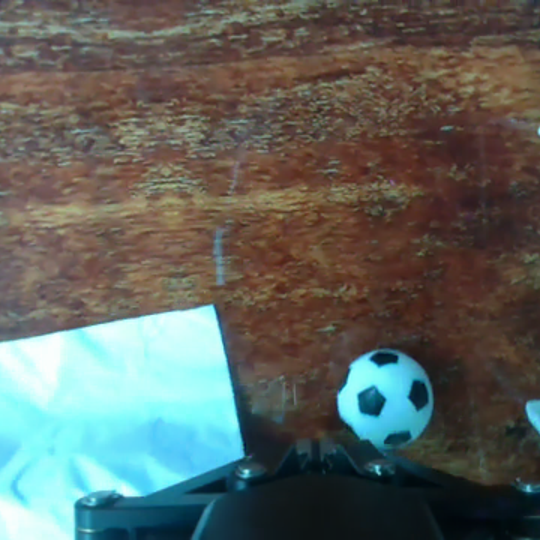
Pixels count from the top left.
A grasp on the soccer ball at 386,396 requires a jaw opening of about 3.5 cm.
